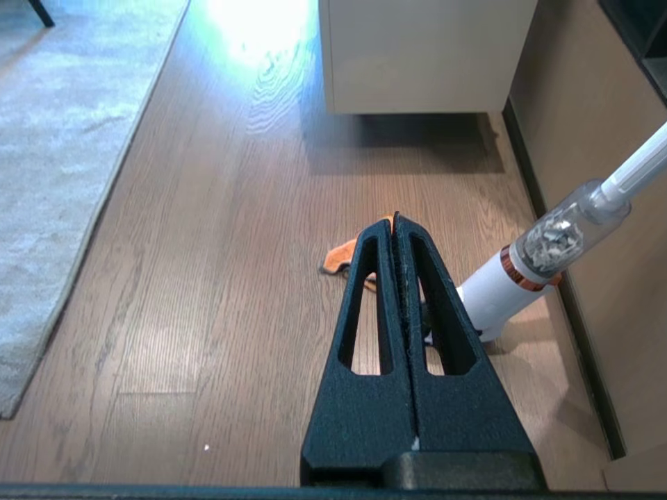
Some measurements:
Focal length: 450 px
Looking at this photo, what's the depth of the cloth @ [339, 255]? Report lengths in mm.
852
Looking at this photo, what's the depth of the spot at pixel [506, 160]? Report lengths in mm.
1018
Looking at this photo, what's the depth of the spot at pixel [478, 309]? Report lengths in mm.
634
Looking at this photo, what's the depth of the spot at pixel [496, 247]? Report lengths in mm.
871
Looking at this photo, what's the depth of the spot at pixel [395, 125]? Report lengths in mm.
1098
